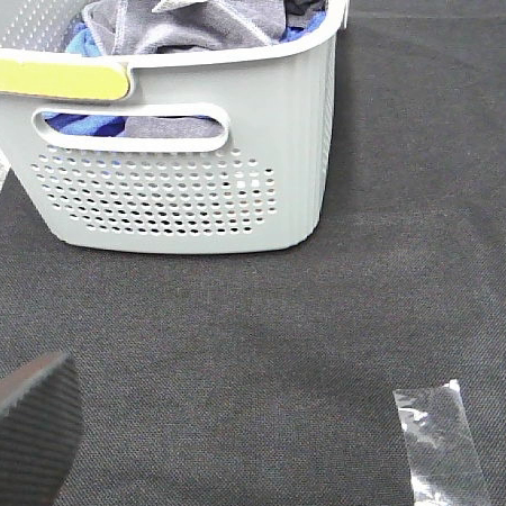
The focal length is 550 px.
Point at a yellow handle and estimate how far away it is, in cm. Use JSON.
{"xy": [38, 73], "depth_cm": 30.8}
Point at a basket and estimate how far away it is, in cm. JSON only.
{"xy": [177, 169], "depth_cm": 37.0}
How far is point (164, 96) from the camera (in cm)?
32.0
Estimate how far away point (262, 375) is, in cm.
38.8
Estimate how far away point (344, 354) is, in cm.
39.6
